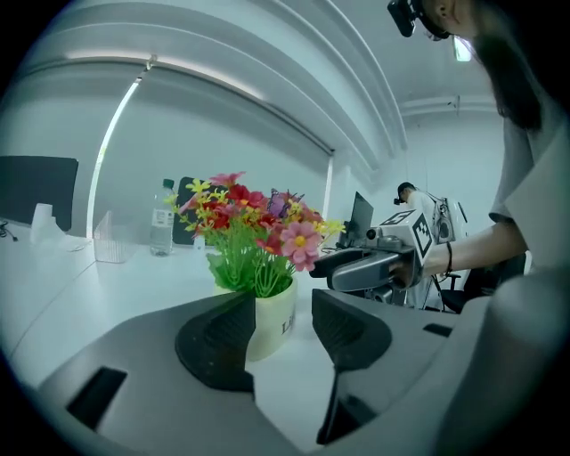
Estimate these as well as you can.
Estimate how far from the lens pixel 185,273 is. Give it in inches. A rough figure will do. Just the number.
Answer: 11
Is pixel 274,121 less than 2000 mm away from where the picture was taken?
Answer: Yep
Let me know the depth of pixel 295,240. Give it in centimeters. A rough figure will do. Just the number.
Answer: 10
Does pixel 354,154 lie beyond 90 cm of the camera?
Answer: Yep
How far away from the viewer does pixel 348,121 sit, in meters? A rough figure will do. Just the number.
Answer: 1.05
